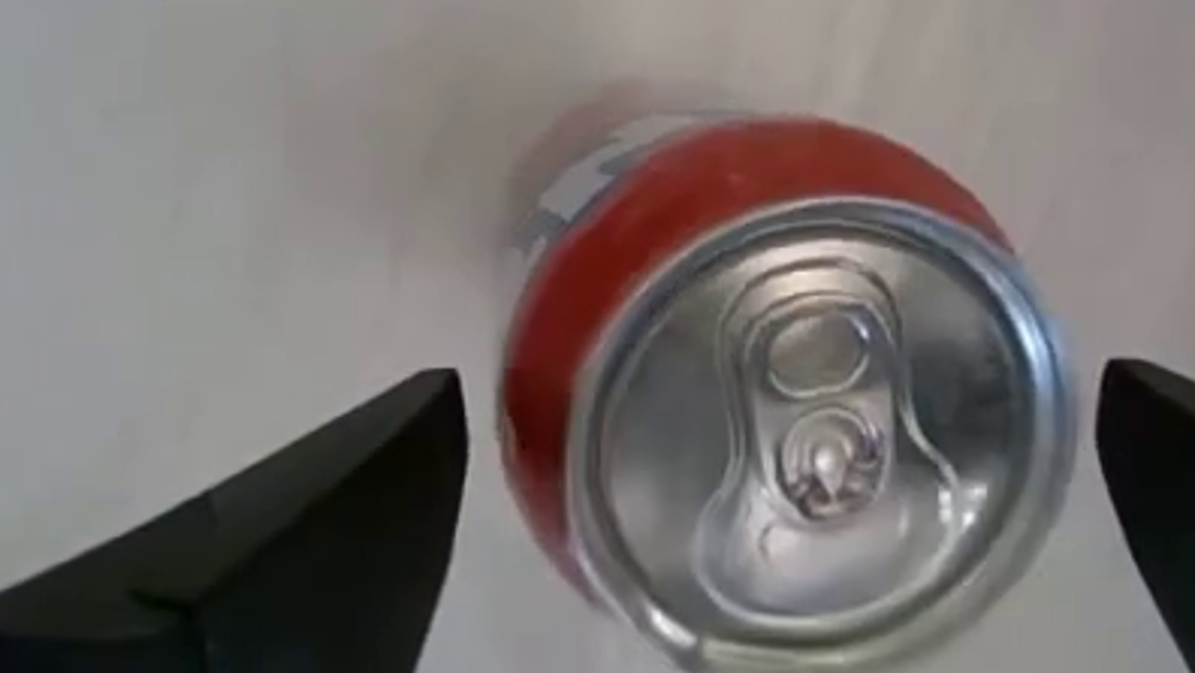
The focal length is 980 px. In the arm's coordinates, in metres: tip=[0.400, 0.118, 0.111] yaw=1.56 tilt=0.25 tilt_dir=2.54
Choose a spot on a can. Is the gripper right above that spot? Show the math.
Can: at (789, 396)
Spot straight below the gripper: (789, 424)
Gap right in the picture ≈ -0.002 m
Gap up in the picture ≈ 0.006 m
Picture right, in the arm's axes = (cos(yaw), sin(yaw)) = (cos(1.56), sin(1.56)) = (0.011, 1.000)
Picture up, in the arm's axes = (-sin(yaw), cos(yaw)) = (-1.000, 0.011)
Move = gap right × picture right + gap up × picture up = -0.002 × (0.011, 1.000) + 0.006 × (-1.000, 0.011) = (-0.006, -0.002) m
New position = tip + move = (0.400, 0.118) + (-0.006, -0.002) = (0.394, 0.116) m
Distance to move = √((-0.006)² + (-0.002)²) = 0.006 m
Lined up (within 0.02 m)? 0.006 < 0.02, so yes
